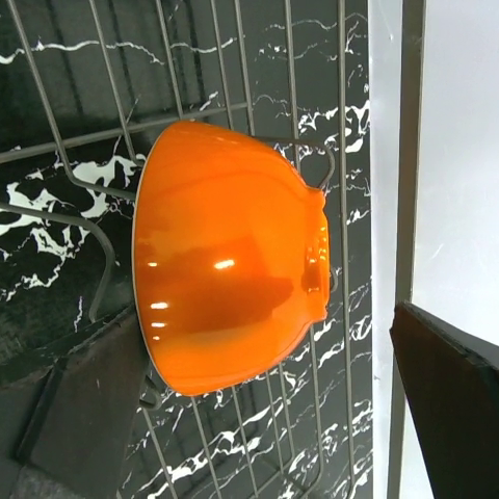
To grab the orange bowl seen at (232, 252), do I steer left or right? Left, that's it.
